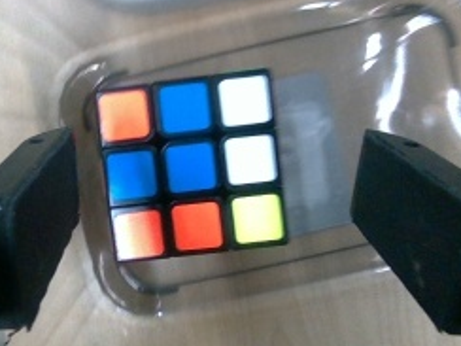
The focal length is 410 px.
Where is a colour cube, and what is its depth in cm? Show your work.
Location: (187, 129)
Edges: (182, 80), (201, 251)
Span in the image = √((201 - 182)² + (251 - 80)²) = 172 px
Actual span ≈ 5.5 cm
Distance from the camera = focal length × actual span / span in the image = 410 × 5.5 / 172 = 13.1 cm
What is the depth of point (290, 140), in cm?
18.8
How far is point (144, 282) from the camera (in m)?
0.191
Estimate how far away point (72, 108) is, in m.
0.190
